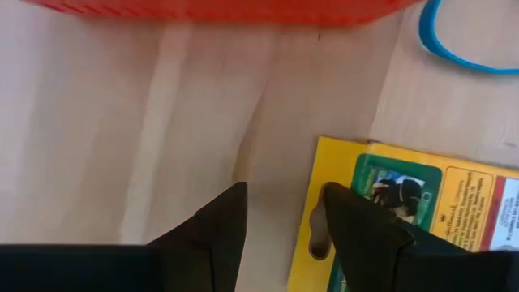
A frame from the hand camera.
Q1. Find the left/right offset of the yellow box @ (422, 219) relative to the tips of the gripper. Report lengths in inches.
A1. 2.0 inches right

